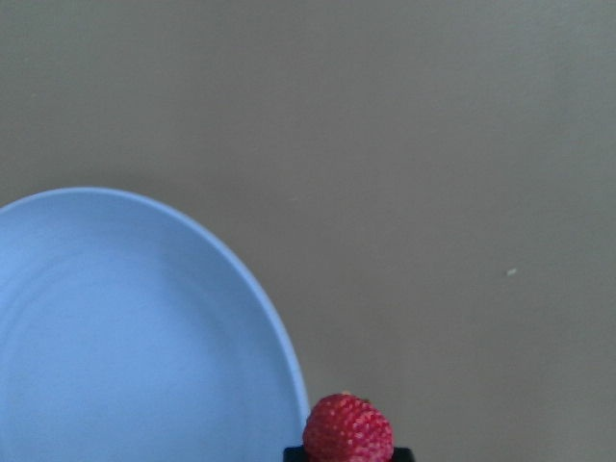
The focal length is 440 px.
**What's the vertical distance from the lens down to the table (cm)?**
21.6 centimetres

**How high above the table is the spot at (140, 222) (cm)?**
1.7 centimetres

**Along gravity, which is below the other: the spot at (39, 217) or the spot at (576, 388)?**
The spot at (576, 388)

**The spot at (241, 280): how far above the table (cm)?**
1.9 centimetres

